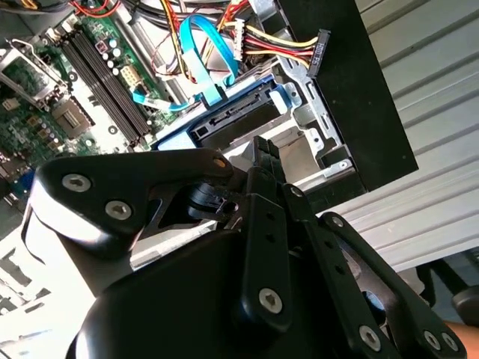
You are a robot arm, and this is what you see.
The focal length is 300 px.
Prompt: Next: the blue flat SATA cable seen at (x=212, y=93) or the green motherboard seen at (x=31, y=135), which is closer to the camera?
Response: The blue flat SATA cable

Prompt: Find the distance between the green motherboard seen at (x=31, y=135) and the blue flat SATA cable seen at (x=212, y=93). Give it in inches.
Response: 13.3 in

